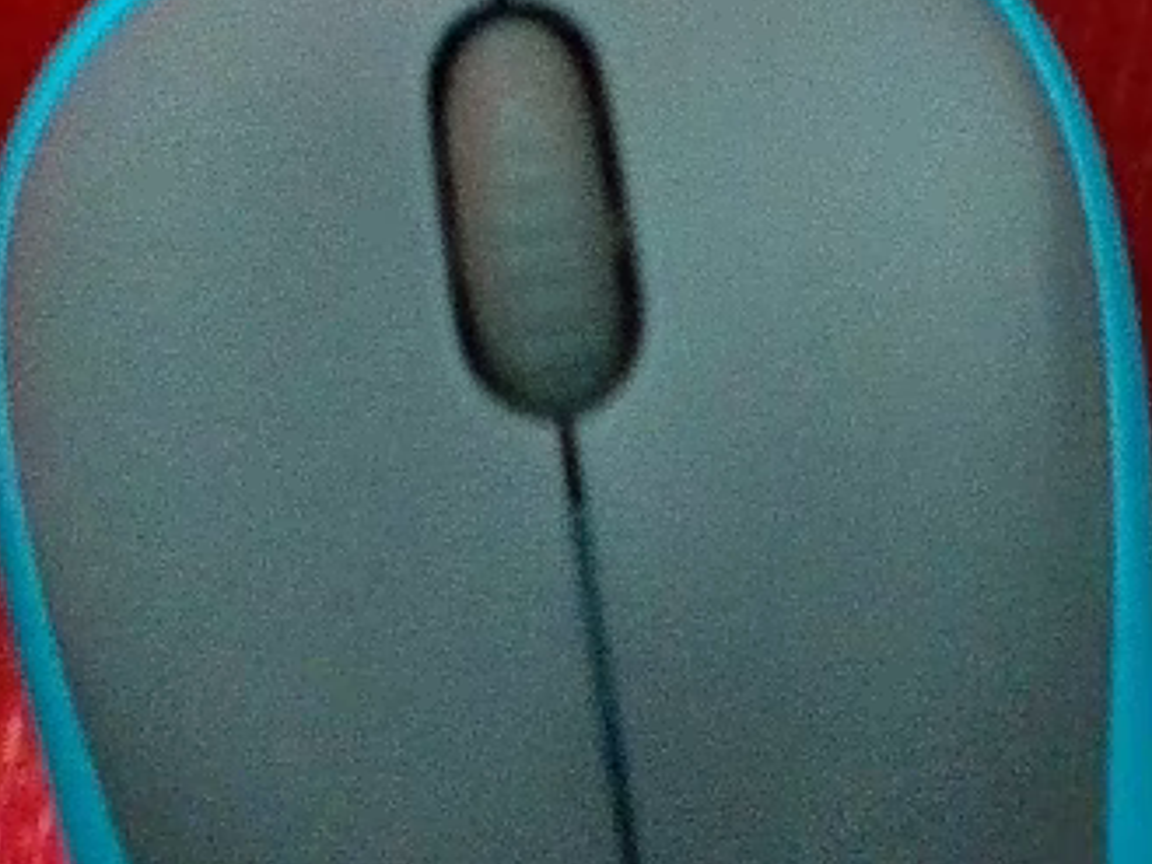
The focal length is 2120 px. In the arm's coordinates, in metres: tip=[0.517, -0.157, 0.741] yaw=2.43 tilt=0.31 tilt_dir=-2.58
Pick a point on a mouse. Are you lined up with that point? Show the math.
Mouse: at (561, 397)
Spot straight below the gripper: (659, 684)
Gap right in the image: about -0.008 m
Gap up in the image: about 0.023 m
Image right, in the arm's axes = (cos(yaw), sin(yaw)) = (cos(2.43), sin(2.43)) = (-0.757, 0.653)
Image up, in the arm's axes = (-sin(yaw), cos(yaw)) = (-0.653, -0.757)
Move = gap right * image right + gap up * image up = -0.008 * (-0.757, 0.653) + 0.023 * (-0.653, -0.757) = (-0.009, -0.023) m
New position = tip + move = (0.517, -0.157) + (-0.009, -0.023) = (0.508, -0.180) m
Distance to move = sqrt((-0.009)^2 + (-0.023)^2) = 0.025 m
Lined up (within 0.02 m)? 0.025 >= 0.02, so no
